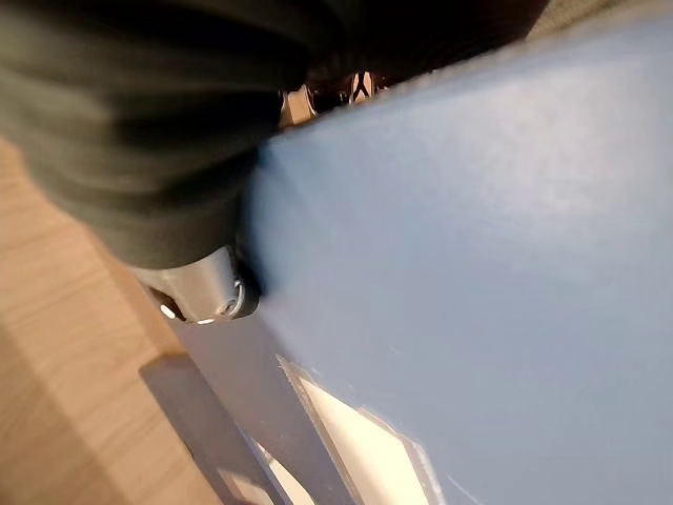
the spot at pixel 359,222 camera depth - 6.1cm.
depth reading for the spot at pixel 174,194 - 6.7cm.
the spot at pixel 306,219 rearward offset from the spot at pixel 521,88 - 3.5cm.
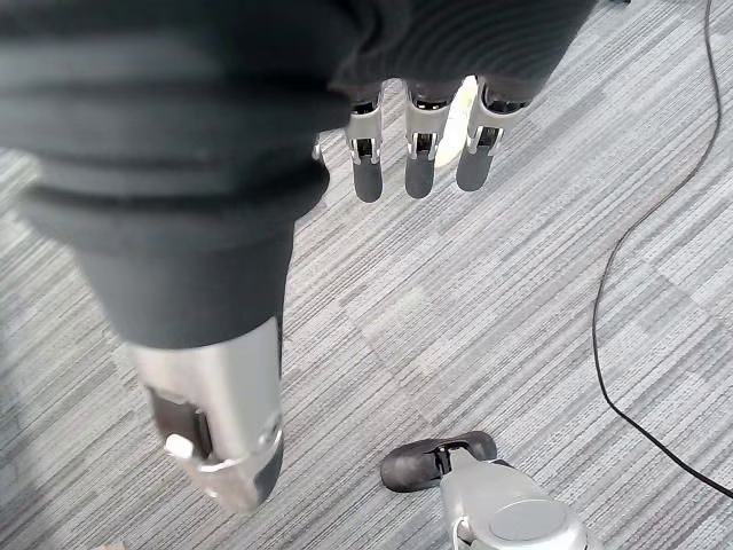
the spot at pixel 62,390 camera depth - 71.8cm.
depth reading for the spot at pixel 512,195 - 64.1cm.
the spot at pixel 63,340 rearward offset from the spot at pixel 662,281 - 19.4cm.
